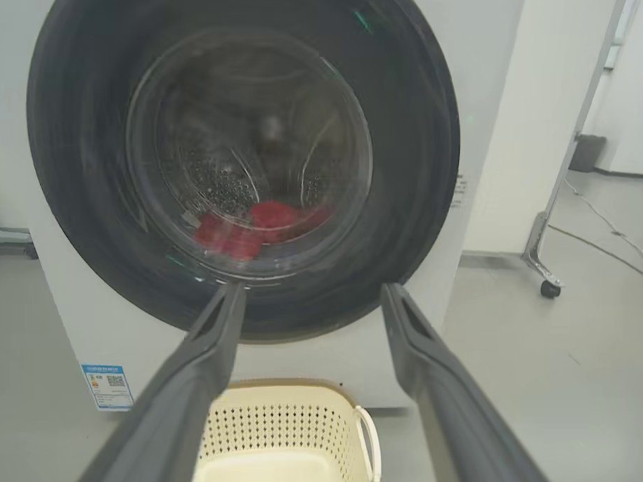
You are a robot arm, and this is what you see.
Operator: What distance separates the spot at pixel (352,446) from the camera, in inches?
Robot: Around 18.7 in
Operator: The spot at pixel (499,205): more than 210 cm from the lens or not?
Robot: Nope
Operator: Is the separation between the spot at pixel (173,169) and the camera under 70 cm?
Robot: Yep
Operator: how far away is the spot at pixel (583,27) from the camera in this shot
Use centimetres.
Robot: Around 87.9 cm
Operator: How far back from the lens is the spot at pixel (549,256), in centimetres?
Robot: Around 129.1 cm
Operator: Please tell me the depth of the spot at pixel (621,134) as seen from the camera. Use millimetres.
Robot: Around 2398 mm
